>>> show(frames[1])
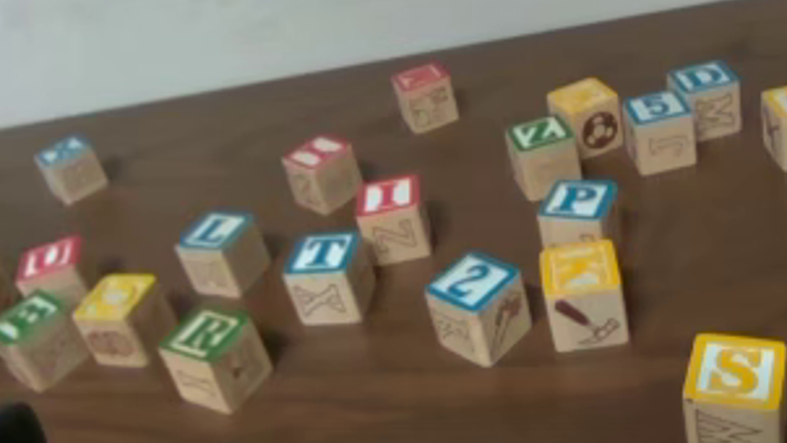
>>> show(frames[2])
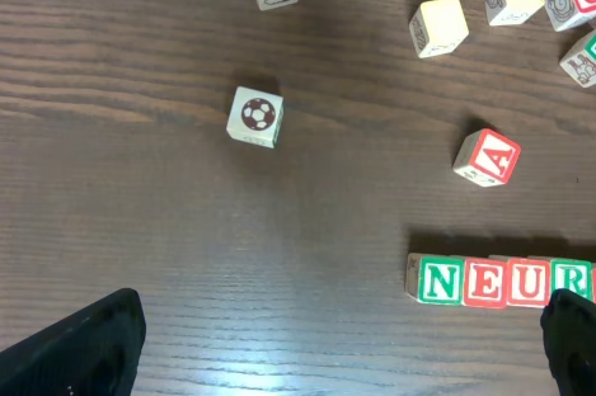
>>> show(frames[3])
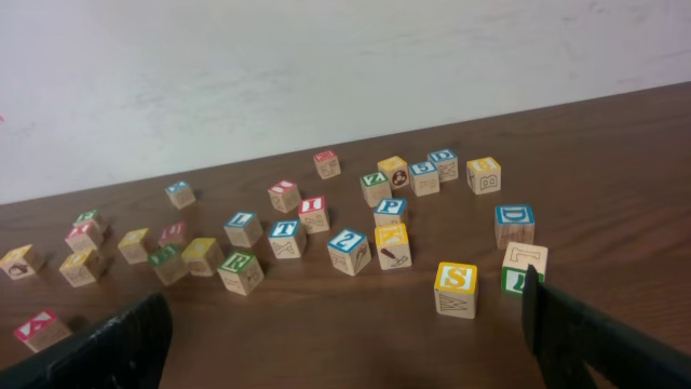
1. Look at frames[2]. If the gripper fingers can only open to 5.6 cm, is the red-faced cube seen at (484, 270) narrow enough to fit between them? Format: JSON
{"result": true}
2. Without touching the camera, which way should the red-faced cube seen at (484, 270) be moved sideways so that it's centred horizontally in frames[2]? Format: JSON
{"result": "left"}
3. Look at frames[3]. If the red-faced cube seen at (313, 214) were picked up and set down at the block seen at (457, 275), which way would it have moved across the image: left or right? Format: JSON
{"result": "right"}
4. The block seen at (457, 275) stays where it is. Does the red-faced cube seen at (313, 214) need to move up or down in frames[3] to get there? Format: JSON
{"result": "down"}
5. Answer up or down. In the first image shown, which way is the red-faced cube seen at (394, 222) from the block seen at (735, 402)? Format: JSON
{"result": "up"}
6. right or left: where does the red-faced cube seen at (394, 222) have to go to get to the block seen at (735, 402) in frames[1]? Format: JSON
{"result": "right"}
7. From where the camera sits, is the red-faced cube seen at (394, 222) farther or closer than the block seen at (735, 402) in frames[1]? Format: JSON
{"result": "farther"}
